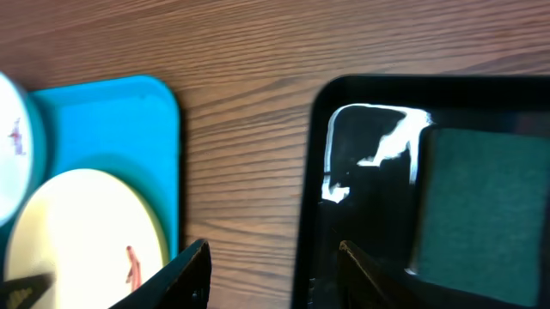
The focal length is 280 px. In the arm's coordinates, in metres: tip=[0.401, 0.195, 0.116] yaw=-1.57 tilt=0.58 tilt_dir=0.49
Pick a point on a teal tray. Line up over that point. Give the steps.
Teal tray: pixel (112, 118)
Spot straight below the gripper: (320, 211)
Offset right in the picture ≈ -0.210 m
Offset up in the picture ≈ 0.082 m
Picture right, in the arm's axes = (cos(yaw), sin(yaw)) = (cos(-1.57), sin(-1.57)) = (0.001, -1.000)
Picture up, in the arm's axes = (-sin(yaw), cos(yaw)) = (1.000, 0.001)
Move = offset right × picture right + offset up × picture up = -0.210 × (0.001, -1.000) + 0.082 × (1.000, 0.001) = (0.082, 0.210) m
Goal = tip + move = (0.401, 0.195) + (0.082, 0.210) = (0.483, 0.405) m
Distance to move = √(0.082² + 0.210²) = 0.225 m
Lined up to begin with (within 0.02 m)? 0.225 ≥ 0.02, so no
